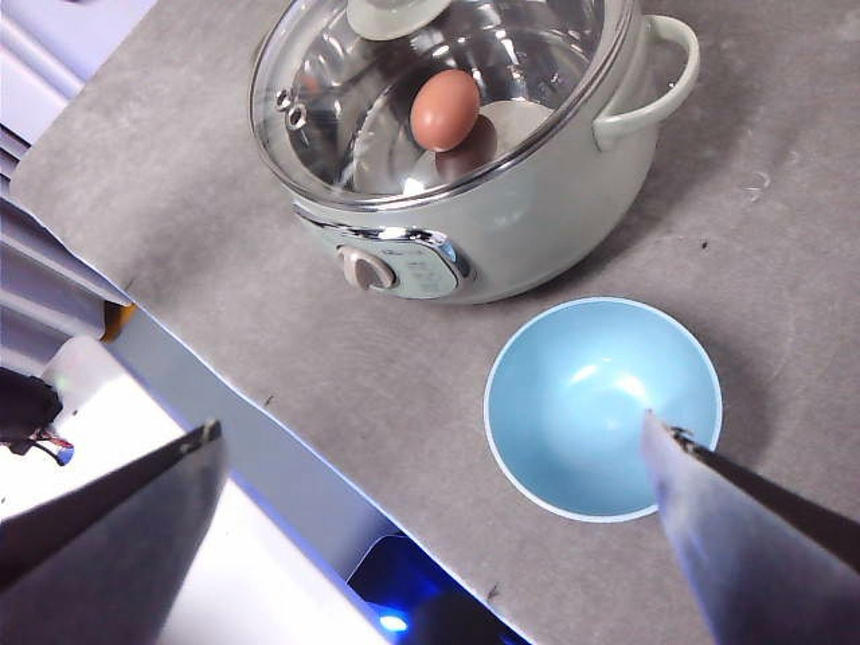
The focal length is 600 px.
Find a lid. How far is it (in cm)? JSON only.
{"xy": [332, 90], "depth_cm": 41.2}
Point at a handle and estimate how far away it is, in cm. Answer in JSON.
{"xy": [610, 126], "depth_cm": 30.6}
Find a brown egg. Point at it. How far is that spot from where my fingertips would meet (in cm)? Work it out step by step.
Where the fingertips would meet: pixel (440, 437), depth ≈ 13.4 cm
Brown egg: pixel (444, 117), depth ≈ 39.8 cm
Forward = object depth − fingertip depth = 39.8 − 13.4 = 26.4 cm
Right of the fingertips ≈ 0.2 cm
Down from the fingertips ≈ -16.0 cm
Straight-line distance = √(forward² + right² + down²) = √(26.4² + 0.2² + (-16.0)²) = 30.9 cm
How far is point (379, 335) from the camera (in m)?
0.45
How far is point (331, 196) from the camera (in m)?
0.34
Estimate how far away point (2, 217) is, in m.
1.42
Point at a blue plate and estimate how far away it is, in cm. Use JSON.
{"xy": [574, 382], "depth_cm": 36.7}
